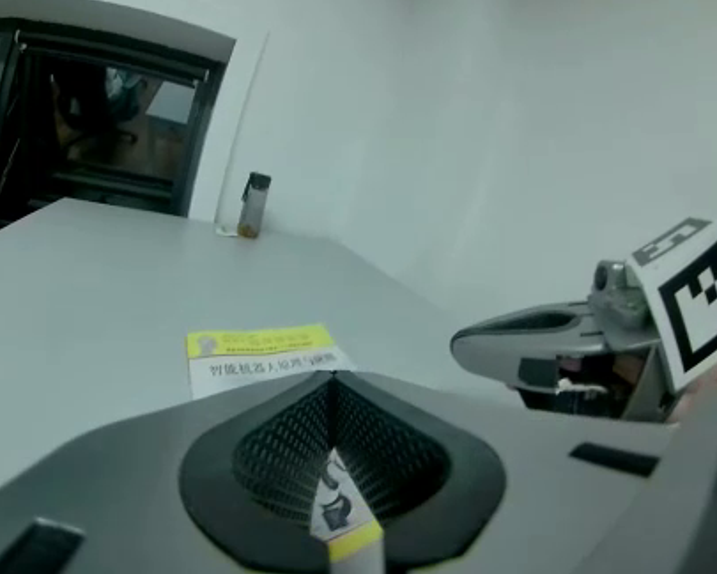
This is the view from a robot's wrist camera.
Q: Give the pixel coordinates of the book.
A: x=266, y=351
